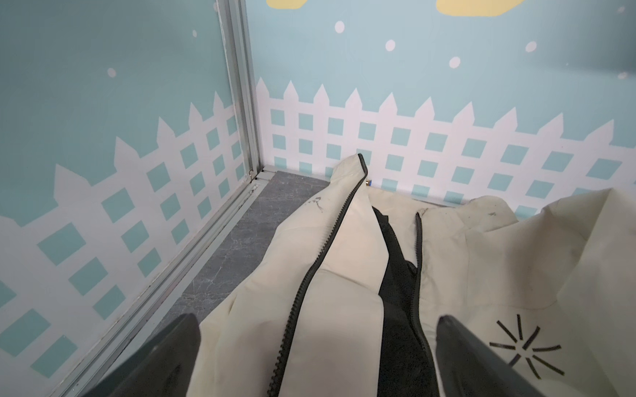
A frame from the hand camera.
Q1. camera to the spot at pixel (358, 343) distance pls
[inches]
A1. 6.4 inches

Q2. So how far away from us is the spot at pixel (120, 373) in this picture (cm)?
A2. 6.7 centimetres

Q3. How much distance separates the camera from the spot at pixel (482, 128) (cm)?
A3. 39.0 centimetres

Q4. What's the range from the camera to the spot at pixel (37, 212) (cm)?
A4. 21.5 centimetres

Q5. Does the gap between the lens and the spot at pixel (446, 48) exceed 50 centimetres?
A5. no

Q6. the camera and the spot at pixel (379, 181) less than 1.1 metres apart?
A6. yes

